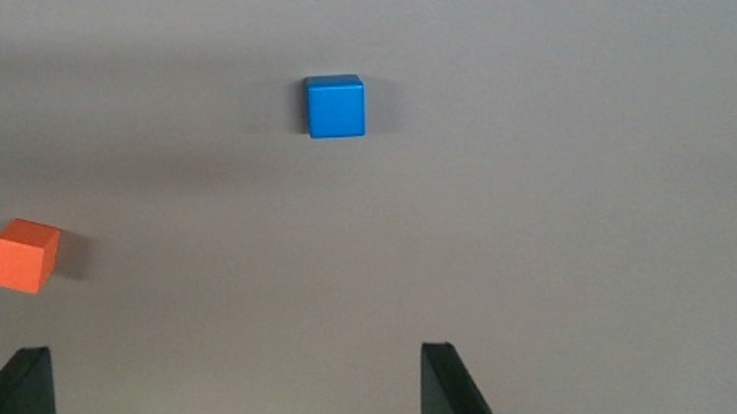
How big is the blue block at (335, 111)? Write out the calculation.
True size ≈ 5.4 cm
Opposite edges: (334, 77), (337, 137)
Size in pixels = √((337 − 334)² + (137 − 77)²) = 60 px
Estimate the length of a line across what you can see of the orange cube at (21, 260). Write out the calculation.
True size ≈ 6.5 cm
Opposite edges: (15, 288), (31, 222)
Size in pixels = √((31 − 15)² + (288 − 222)²) = 68 px
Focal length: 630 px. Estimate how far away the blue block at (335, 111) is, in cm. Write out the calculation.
Depth = focal length × true size ÷ size in pixels = 630 × 5.4 ÷ 60 = 56.7 cm
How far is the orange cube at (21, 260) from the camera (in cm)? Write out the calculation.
Depth = focal length × true size ÷ size in pixels = 630 × 6.5 ÷ 68 = 60.2 cm
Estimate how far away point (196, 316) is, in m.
0.66
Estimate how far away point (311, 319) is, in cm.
66.5
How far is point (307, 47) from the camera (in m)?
0.59
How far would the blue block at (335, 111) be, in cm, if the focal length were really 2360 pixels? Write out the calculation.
Depth = focal length × true size ÷ size in pixels = 2360 × 5.4 ÷ 60 = 212.4 cm
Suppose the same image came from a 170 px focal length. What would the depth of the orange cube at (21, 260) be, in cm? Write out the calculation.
Depth = focal length × true size ÷ size in pixels = 170 × 6.5 ÷ 68 = 16.2 cm
